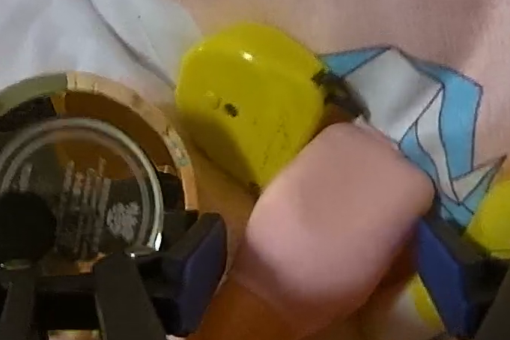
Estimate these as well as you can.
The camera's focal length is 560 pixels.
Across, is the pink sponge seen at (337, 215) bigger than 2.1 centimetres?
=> yes
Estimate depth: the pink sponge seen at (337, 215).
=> 137 millimetres
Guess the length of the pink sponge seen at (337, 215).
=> 53 millimetres
